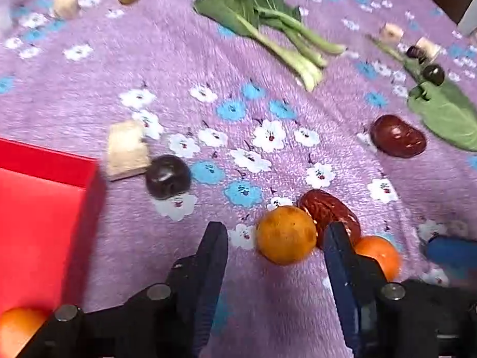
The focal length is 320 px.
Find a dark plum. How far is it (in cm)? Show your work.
Pixel: (166, 176)
Edge pixels: (161, 155), (173, 197)
Apparent size = sqrt((173 - 161)**2 + (197 - 155)**2) = 44 px
Physical size ~ 2.6 cm
Depth = focal length * physical size / apparent size = 320 * 2.6 / 44 = 18.9 cm
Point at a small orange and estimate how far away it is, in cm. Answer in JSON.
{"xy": [286, 235], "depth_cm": 16.3}
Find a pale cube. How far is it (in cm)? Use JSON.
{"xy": [126, 151], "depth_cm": 16.7}
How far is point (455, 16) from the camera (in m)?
1.446
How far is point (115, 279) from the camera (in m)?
0.147
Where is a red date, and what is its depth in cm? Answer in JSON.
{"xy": [329, 210], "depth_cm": 18.7}
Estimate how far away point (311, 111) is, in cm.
25.9
